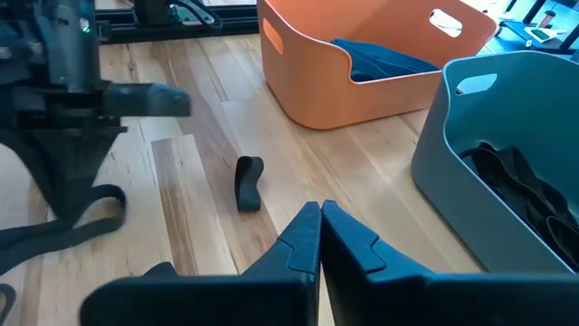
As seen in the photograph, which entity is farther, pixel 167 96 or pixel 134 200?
pixel 134 200

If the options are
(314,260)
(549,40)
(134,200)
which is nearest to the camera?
(314,260)

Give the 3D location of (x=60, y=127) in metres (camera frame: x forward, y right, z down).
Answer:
(0.190, -0.153, -0.024)

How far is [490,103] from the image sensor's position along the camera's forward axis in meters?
0.334

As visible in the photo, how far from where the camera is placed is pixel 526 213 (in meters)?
0.273

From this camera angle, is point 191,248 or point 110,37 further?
point 110,37

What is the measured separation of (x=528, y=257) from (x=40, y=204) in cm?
39.1

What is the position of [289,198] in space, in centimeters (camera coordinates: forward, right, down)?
(28.8, -0.5, 3.4)

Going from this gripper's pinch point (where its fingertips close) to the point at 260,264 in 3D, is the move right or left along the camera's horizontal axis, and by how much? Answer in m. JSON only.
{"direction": "left", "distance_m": 0.018}

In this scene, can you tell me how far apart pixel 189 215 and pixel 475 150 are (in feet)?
0.965

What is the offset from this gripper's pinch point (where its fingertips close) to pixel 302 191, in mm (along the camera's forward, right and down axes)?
(187, -3, 10)

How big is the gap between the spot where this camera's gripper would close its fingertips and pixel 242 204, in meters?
0.166

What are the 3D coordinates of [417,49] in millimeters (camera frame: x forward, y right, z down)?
(457, 192, -178)

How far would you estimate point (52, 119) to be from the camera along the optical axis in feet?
0.625

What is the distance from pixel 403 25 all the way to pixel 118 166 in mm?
448

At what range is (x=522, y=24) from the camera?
2.932 m

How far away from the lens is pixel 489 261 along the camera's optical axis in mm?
250

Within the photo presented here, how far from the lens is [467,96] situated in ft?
1.032

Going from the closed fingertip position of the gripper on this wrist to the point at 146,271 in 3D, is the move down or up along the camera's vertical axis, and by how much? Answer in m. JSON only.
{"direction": "down", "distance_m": 0.064}

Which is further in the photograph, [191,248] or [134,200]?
[134,200]

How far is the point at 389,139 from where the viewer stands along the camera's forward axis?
0.367m

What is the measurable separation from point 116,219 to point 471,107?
0.376 metres

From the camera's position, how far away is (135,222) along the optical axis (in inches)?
9.82

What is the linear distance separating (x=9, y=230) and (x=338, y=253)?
25.7cm

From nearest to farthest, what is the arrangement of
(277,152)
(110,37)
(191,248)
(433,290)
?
(433,290)
(191,248)
(277,152)
(110,37)

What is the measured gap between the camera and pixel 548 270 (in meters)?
0.202

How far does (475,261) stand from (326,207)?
0.795 feet
